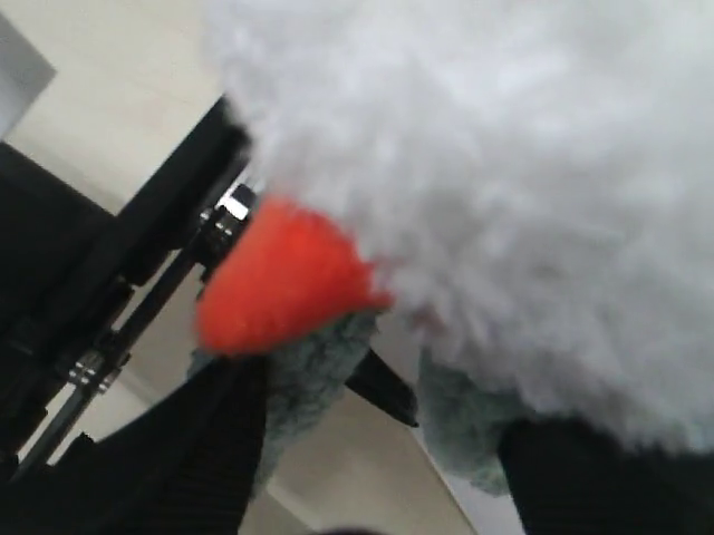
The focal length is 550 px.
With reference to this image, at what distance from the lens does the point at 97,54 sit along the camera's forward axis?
0.31m

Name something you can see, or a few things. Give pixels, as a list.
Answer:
- nose (285, 290)

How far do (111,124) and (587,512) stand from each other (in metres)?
0.29

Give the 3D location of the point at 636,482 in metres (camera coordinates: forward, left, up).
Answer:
(0.061, -0.031, -0.026)

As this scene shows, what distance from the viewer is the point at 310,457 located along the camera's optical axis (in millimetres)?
221

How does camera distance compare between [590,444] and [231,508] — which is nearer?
[590,444]

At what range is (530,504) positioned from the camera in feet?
0.32

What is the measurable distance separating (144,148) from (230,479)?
0.23 meters

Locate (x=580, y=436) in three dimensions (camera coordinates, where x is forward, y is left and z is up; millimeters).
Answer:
(76, -31, -26)

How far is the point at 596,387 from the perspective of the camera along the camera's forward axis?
0.240ft

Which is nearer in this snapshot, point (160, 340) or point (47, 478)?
point (47, 478)

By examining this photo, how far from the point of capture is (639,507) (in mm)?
59

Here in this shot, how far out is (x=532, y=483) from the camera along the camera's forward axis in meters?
0.10

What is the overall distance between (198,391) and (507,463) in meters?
0.06

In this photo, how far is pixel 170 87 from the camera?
289 mm

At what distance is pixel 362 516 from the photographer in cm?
21.0

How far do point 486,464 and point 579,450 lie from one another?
0.04 metres
